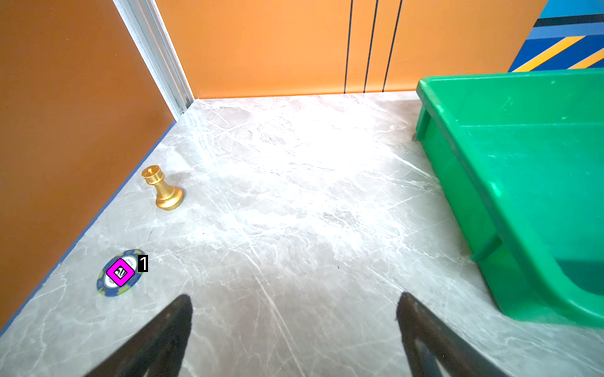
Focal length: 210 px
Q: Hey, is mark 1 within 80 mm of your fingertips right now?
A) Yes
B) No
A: B
